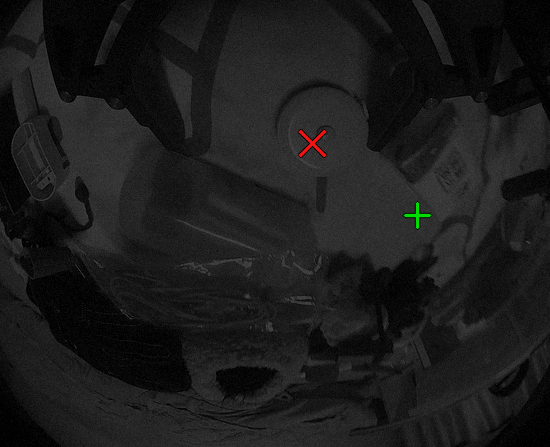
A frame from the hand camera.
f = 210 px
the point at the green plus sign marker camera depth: 6.0 in
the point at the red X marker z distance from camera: 4.0 in
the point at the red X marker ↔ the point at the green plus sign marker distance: 4.8 in
